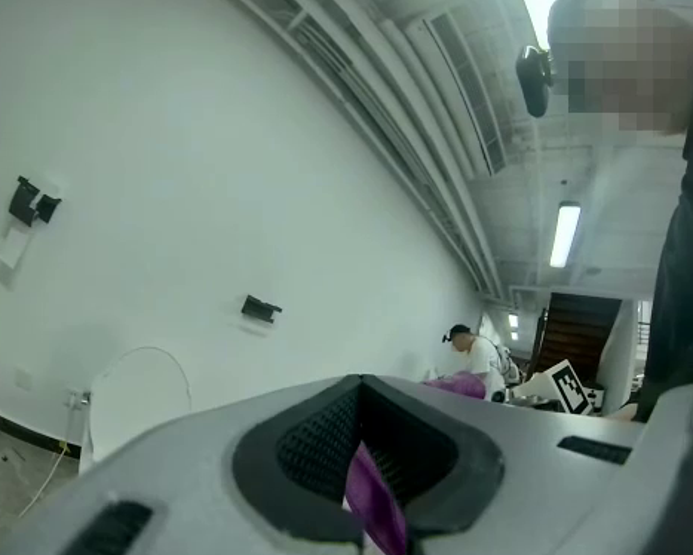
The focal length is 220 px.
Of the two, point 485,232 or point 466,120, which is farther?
point 485,232

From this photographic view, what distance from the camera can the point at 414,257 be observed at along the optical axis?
7.093ft

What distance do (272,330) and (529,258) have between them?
134.11 inches

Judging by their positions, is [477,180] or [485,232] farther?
[485,232]

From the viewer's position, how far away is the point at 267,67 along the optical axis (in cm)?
98.0

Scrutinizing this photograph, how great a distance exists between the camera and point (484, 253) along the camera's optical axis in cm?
247.0

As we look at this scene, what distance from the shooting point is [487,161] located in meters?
1.42

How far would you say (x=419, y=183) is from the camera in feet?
6.44

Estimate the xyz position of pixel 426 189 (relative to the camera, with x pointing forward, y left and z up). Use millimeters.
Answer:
(2054, -794, 880)

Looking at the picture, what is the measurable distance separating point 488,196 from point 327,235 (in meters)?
1.89

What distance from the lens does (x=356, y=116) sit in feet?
4.44

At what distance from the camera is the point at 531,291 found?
317.6cm

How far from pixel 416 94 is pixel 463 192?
95.8 centimetres

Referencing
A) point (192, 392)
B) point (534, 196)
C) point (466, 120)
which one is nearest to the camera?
point (192, 392)

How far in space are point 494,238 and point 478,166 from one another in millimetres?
1478

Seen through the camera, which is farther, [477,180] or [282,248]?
[477,180]

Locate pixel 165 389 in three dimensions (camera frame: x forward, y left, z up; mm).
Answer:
(837, 843, -527)

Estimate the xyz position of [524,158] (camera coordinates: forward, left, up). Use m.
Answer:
(1.443, -1.513, 1.014)

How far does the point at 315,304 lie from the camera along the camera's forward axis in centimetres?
140.6

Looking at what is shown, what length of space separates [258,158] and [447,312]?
2.81m

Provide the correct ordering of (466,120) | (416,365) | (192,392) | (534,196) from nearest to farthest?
(192,392) < (466,120) < (534,196) < (416,365)

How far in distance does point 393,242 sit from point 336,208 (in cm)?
69.0

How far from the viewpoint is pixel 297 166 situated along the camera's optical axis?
1223 millimetres
